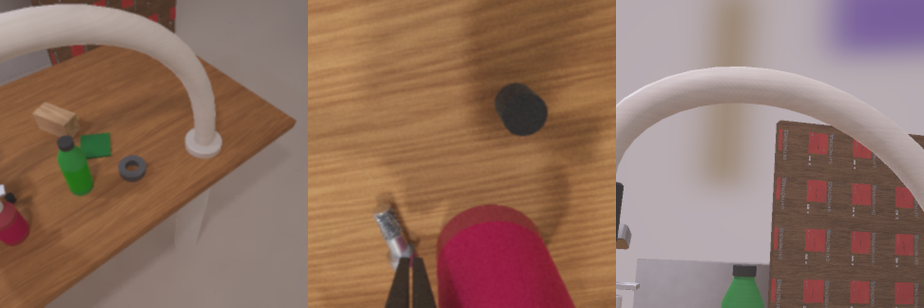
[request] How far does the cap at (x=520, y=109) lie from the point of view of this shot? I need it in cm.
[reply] Around 15.5 centimeters.
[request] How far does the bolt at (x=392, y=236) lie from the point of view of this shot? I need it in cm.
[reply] Around 18.2 centimeters.
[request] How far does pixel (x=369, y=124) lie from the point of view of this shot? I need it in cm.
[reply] Around 17.1 centimeters.
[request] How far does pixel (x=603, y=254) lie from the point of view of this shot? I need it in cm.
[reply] Around 21.1 centimeters.
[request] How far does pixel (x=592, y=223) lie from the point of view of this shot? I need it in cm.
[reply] Around 20.3 centimeters.
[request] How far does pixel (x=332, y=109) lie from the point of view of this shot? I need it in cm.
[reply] Around 16.6 centimeters.
